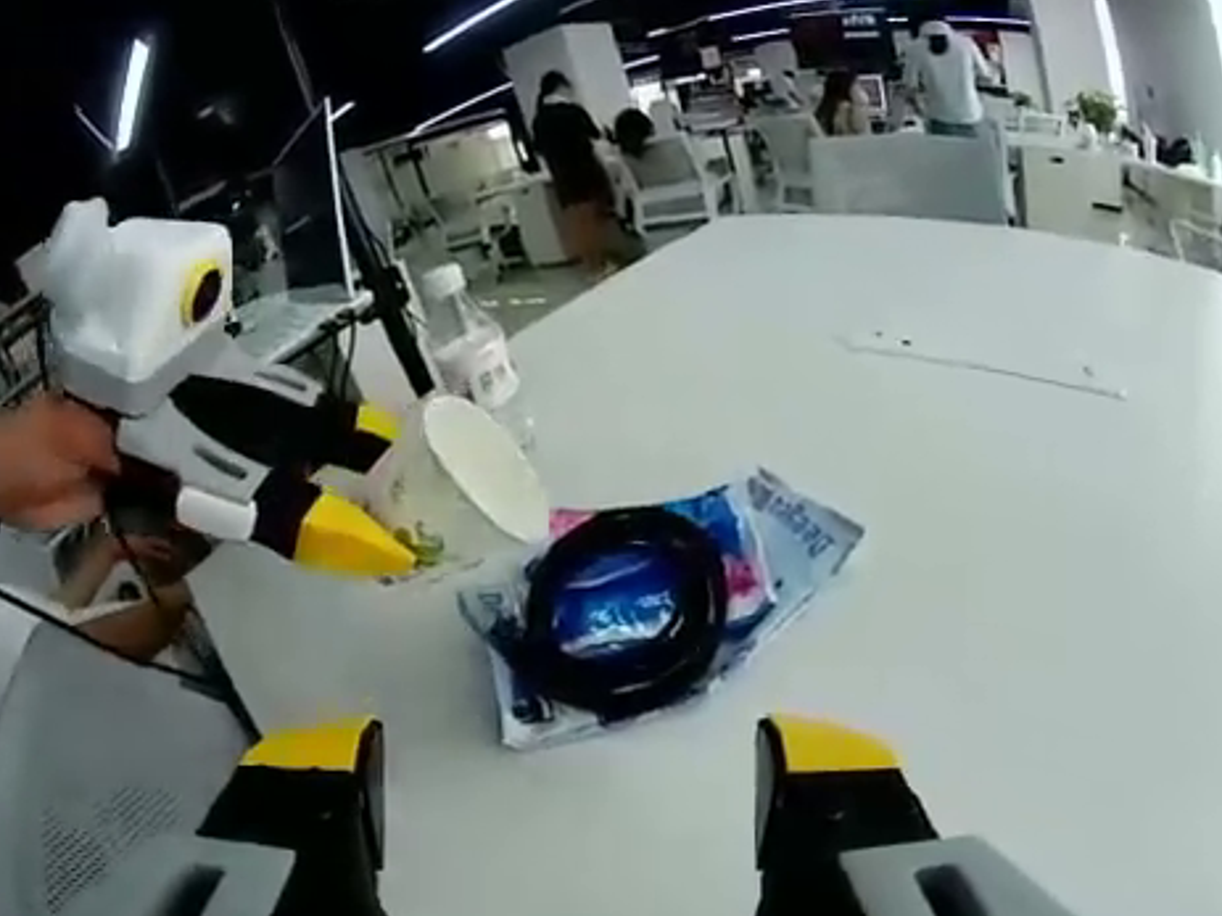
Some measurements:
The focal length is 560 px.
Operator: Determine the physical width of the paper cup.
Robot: 6.2 cm
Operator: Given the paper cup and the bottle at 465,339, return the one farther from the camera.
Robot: the bottle
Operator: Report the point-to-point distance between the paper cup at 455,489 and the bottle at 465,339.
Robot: 24.0 cm
